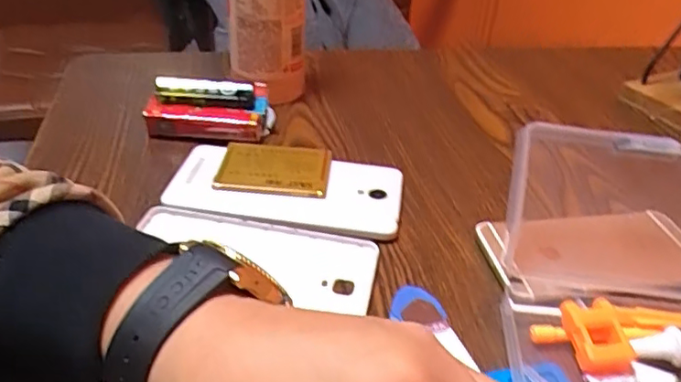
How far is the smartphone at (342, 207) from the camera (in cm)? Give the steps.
Edge pixels: (173, 175), (400, 207)
Actual size across the view ~ 15.3 cm
Size in pixels = sqrt((400 - 173)**2 + (207 - 175)**2) = 229 px
Focal length ~ 590 px
Distance = focal length * actual size / size in pixels = 590 * 15.3 / 229 = 39.4 cm
